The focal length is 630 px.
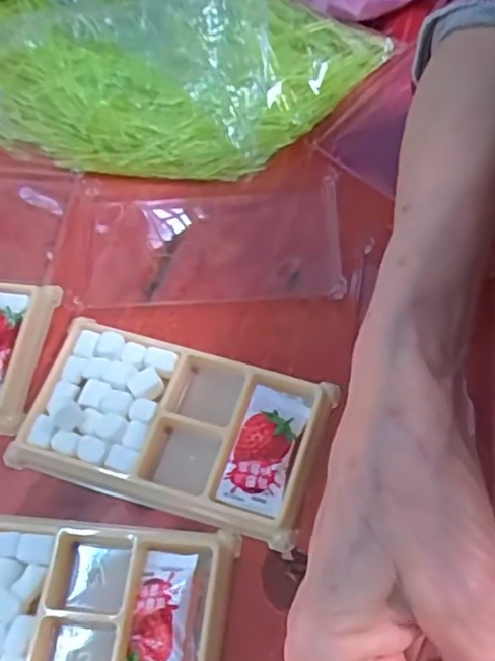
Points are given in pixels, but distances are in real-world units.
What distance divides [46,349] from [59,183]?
0.105 metres

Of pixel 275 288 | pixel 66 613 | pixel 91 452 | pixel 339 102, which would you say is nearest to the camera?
pixel 66 613

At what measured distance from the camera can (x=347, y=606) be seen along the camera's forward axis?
6.10 inches

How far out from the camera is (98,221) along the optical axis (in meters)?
0.359

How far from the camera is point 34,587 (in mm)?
260

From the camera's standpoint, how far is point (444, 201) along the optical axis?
0.214 metres

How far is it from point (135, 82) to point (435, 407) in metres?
0.287

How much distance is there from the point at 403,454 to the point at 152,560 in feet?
0.478

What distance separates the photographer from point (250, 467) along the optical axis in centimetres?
27.4

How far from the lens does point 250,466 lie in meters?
0.274

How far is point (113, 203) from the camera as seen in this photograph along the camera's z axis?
36.6 centimetres

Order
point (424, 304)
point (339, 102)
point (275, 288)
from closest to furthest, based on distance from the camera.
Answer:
point (424, 304) → point (275, 288) → point (339, 102)

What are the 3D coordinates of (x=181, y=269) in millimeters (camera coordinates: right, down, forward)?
(-35, -32, 341)

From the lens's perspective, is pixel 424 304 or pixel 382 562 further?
pixel 424 304

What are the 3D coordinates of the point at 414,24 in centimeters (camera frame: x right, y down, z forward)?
(11.0, -20.0, 42.7)

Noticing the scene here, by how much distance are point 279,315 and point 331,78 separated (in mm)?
155

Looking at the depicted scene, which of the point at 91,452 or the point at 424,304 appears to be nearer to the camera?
the point at 424,304

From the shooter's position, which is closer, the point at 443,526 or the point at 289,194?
the point at 443,526

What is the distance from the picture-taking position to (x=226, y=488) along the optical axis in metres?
0.272

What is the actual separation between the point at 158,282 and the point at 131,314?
23 millimetres

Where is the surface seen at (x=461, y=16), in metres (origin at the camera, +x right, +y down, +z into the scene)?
(0.088, -0.128, 0.265)

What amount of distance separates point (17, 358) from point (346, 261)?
0.557 feet

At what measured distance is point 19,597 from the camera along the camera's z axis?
0.841 feet
